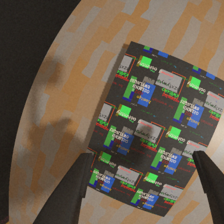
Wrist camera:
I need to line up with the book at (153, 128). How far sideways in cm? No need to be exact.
Right 2 cm
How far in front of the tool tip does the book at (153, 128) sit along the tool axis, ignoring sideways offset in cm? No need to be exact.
7 cm
